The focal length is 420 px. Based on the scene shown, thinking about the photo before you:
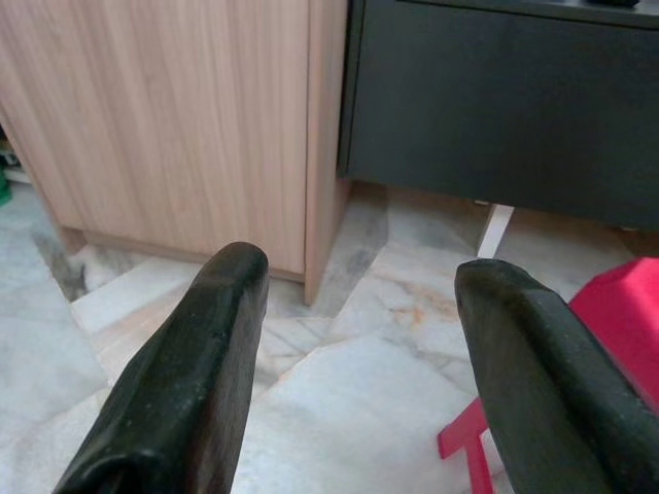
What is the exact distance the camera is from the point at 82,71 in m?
0.641

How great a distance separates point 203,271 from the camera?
0.087m

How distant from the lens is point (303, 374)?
2.477 ft

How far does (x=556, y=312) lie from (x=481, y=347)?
2.4 cm

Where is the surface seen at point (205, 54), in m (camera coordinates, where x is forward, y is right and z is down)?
(0.580, -0.180, -0.266)

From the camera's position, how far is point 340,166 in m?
0.838

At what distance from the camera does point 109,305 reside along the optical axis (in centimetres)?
84.3

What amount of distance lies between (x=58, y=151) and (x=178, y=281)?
0.334m

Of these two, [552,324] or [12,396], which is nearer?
[552,324]

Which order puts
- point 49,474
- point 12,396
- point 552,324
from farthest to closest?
point 12,396 > point 49,474 > point 552,324

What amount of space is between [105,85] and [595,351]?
0.755m

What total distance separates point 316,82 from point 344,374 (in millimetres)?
497

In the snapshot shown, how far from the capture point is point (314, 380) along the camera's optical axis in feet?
2.453

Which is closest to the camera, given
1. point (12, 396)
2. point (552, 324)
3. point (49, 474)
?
point (552, 324)

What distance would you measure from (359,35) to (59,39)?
1.492 feet

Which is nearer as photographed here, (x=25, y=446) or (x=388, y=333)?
(x=25, y=446)

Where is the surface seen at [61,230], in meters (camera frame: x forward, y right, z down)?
(0.896, -0.590, -0.031)

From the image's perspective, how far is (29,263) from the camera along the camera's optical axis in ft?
3.005

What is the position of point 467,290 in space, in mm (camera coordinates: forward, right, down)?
(97, 31, 11)

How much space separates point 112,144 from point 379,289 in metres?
0.592

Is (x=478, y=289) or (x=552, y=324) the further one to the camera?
(x=478, y=289)

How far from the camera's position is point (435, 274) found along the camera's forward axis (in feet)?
3.192

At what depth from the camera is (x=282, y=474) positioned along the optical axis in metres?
0.625
